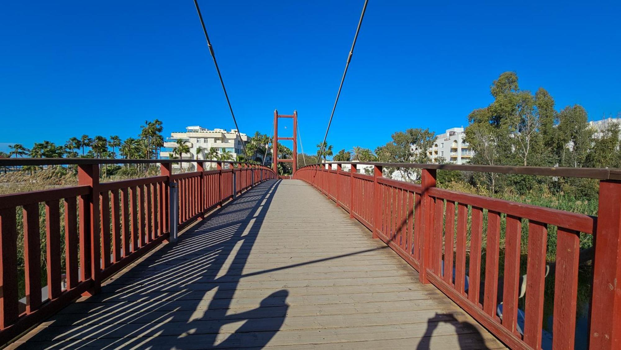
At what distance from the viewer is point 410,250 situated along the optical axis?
10.3 feet

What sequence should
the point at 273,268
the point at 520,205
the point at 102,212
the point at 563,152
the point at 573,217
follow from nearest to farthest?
the point at 573,217 → the point at 520,205 → the point at 102,212 → the point at 273,268 → the point at 563,152

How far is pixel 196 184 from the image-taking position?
5.10m

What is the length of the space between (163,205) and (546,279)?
8.73 m

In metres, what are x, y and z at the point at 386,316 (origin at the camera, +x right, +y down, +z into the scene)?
(0.51, 0.95, 2.21)

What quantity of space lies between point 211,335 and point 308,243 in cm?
224

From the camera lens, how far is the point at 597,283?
125 centimetres

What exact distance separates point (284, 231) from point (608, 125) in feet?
95.1

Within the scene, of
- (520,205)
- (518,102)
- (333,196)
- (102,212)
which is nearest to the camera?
(520,205)

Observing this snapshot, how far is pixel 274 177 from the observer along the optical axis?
26219 mm

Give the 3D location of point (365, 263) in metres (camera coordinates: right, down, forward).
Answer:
(0.56, 0.89, 3.33)

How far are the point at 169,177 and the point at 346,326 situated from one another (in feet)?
9.16

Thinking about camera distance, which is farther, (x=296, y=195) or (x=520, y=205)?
(x=296, y=195)

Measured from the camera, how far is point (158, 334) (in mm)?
1944

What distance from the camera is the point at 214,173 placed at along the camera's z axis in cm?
610

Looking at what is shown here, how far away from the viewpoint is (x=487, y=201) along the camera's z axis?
1.96 m

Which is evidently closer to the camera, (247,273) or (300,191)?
(247,273)

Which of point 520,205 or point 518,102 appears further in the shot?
point 518,102

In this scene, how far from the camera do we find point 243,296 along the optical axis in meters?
2.48

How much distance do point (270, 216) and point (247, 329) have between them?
392 centimetres

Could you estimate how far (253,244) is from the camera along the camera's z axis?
4.00 meters

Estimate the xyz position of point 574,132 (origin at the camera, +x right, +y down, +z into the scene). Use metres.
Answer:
(20.45, -3.30, 25.45)

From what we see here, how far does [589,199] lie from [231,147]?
6131cm
